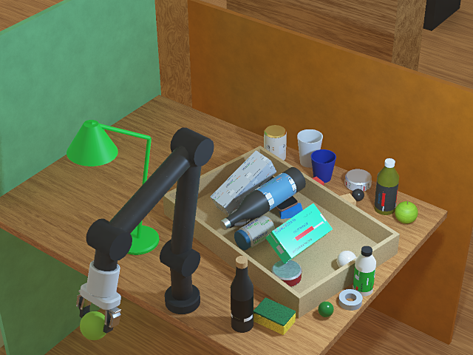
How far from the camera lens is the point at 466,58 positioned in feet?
16.951

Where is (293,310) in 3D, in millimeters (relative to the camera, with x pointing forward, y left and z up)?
(2417, -152, -355)

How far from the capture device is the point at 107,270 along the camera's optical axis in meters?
2.139

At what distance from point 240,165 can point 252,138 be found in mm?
235

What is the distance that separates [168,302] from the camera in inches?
96.76

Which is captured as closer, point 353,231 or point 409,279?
point 353,231

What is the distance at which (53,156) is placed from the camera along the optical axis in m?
3.035

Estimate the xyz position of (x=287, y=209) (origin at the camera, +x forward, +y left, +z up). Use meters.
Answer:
(2.783, -0.155, -0.098)

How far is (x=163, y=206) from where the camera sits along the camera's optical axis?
2800 millimetres

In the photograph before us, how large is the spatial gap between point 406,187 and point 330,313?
0.863 meters

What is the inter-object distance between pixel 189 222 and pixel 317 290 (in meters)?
0.405

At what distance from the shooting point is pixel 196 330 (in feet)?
7.938

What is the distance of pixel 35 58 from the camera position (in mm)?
2807

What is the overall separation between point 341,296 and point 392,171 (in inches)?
17.80

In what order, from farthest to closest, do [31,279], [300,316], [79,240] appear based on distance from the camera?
[31,279] → [79,240] → [300,316]

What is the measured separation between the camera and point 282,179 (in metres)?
2.735

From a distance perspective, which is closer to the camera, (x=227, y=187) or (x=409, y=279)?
(x=227, y=187)
